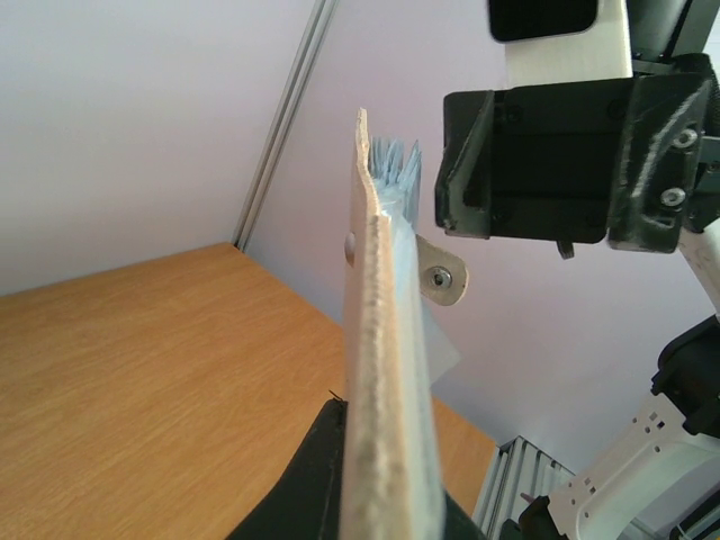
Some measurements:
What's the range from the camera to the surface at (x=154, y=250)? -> 82.3 cm
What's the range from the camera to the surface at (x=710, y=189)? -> 24.7 cm
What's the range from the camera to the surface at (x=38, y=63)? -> 49.8 cm
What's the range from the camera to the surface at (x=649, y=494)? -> 43.3 cm
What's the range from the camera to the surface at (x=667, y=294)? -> 67.5 cm
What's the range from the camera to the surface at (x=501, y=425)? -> 84.6 cm
